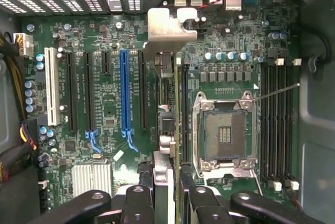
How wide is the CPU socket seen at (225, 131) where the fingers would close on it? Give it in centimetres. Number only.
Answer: 8
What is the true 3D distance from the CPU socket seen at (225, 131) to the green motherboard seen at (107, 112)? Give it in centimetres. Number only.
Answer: 14
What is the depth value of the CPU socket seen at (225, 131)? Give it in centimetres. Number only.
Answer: 29
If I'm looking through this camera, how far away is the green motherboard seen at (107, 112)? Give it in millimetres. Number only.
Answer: 285
